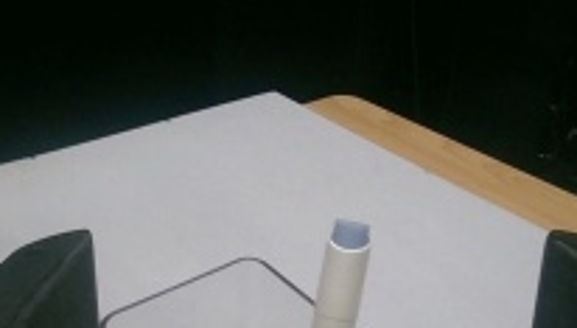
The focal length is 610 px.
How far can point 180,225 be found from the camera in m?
0.412

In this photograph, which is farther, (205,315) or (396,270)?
(396,270)

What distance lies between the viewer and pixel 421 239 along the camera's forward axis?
41.2cm

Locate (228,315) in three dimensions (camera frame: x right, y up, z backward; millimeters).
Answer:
(-21, -53, -210)

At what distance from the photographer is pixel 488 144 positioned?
171.8 cm

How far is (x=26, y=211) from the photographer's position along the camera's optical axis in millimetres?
414

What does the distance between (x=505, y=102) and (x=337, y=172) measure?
1319 mm

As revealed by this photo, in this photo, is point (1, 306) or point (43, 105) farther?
point (43, 105)

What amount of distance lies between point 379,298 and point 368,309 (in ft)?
0.045

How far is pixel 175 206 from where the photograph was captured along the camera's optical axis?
0.433m

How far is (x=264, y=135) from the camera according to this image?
543mm

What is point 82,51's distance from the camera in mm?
748

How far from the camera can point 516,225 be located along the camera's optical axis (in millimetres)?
434

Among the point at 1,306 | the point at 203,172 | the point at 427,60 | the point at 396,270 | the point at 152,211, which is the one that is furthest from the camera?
the point at 427,60

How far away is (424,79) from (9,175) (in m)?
1.287

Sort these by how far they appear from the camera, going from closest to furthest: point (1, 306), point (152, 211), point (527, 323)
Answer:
point (1, 306)
point (527, 323)
point (152, 211)

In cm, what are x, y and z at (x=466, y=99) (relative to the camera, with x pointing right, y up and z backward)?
(47.3, 16.9, -168.8)

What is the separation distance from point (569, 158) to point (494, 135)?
25.7cm

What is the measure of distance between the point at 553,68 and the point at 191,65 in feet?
3.566

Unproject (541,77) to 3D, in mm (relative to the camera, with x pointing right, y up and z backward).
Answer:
(653, 220, -1645)

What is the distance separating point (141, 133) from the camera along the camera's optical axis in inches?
21.03

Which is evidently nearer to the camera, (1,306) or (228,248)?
(1,306)

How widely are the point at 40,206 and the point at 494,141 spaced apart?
4.885ft
